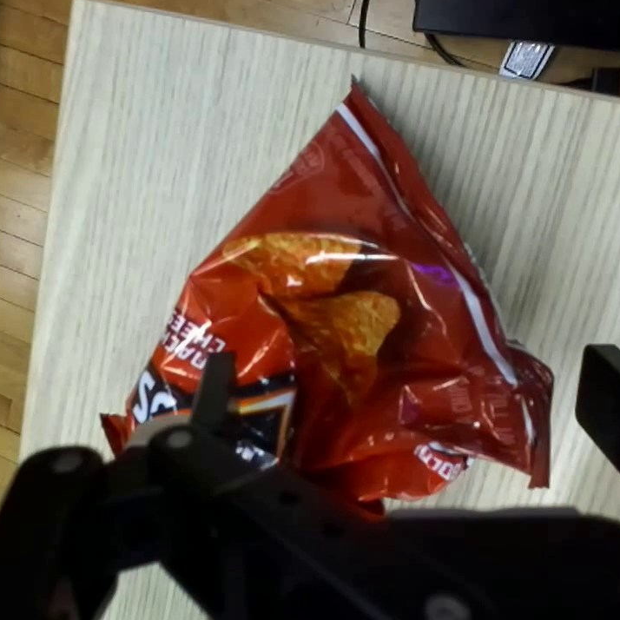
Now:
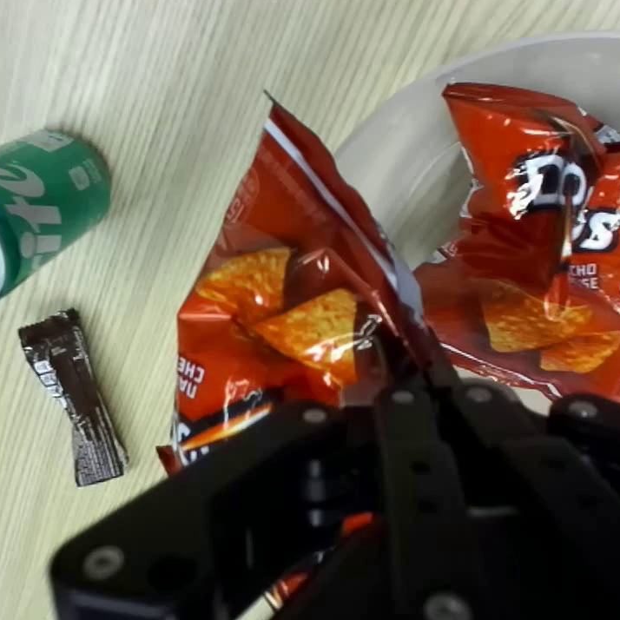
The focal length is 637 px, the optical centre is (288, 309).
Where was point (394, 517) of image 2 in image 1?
on the gripper
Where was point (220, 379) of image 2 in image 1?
moved
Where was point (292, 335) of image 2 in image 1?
moved
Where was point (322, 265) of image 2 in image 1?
moved
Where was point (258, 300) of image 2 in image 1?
moved
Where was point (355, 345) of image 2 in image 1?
moved
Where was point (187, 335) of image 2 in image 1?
moved
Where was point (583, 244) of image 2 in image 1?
out of view
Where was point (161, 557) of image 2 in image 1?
on the gripper
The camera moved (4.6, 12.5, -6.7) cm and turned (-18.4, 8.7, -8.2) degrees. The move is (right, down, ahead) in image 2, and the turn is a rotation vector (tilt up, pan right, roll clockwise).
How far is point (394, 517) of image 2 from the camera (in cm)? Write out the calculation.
Match in image 1: it moves with the camera, so can't triangulate
Depth ≈ 8.8 cm
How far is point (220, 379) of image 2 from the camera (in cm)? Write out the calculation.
Match in image 1: it moved, so can't triangulate
Depth ≈ 16.1 cm
